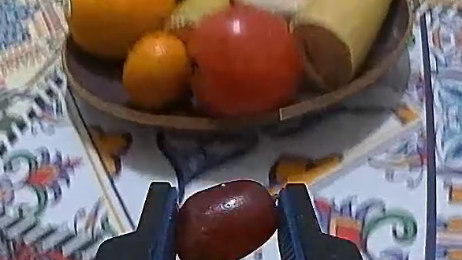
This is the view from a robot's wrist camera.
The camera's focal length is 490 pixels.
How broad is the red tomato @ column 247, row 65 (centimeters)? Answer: 4.2 centimeters
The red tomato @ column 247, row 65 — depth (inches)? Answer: 7.4 inches
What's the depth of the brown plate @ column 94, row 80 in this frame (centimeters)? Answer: 24.5 centimeters
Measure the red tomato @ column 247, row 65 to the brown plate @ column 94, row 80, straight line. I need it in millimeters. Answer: 95 millimeters
